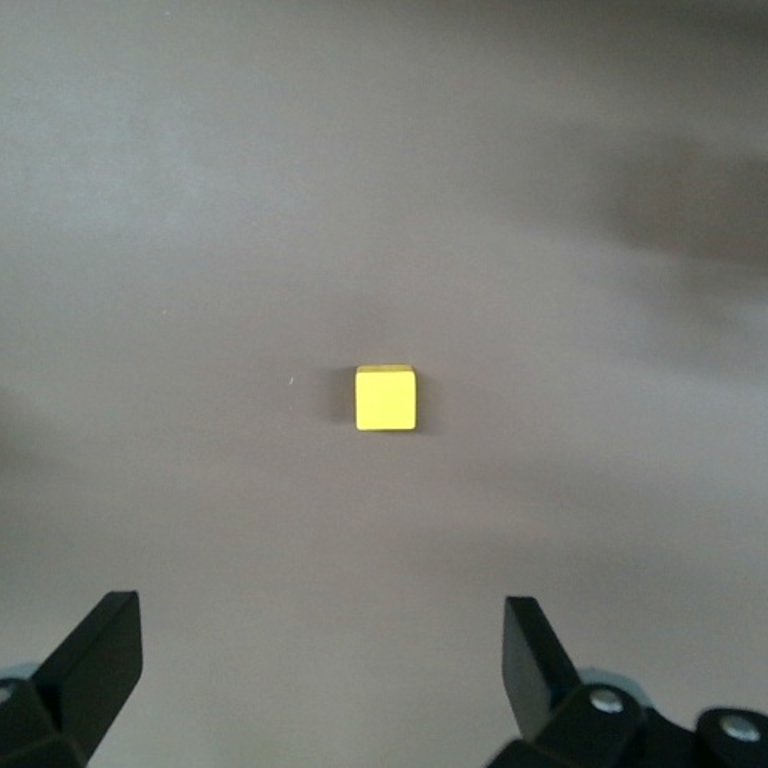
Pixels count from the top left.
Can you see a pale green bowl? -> no
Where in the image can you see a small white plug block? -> I'd need a view that shows the small white plug block, and this one doesn't.
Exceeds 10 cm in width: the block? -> no
